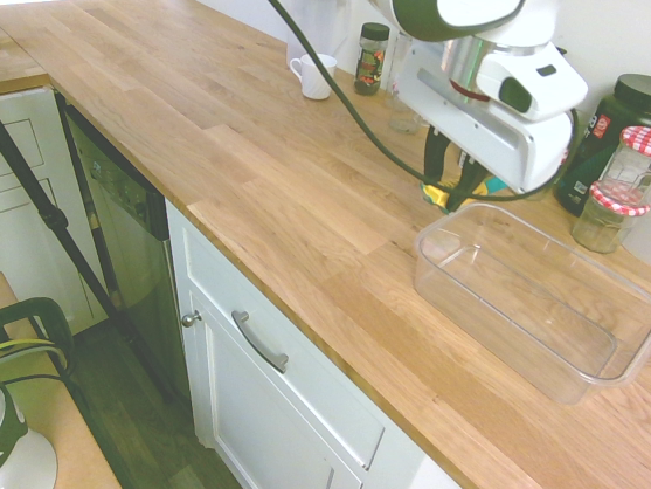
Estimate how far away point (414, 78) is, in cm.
51.3
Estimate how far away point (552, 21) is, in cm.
38.4
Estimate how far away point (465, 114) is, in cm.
46.6
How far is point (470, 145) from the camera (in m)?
0.476
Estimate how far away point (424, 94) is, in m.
0.507
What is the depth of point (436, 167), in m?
0.549
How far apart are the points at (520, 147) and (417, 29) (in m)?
0.160
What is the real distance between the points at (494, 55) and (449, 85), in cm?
8.5
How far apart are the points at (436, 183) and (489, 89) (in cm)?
18.0
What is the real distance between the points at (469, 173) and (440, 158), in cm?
4.9
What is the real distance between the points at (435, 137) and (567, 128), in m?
0.148
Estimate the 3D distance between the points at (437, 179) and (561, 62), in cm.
20.0
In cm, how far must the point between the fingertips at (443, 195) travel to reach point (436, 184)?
1.8
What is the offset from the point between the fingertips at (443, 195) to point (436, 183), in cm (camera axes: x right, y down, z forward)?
-0.7, -1.6, 0.6
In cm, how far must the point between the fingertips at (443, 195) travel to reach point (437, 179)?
2.1
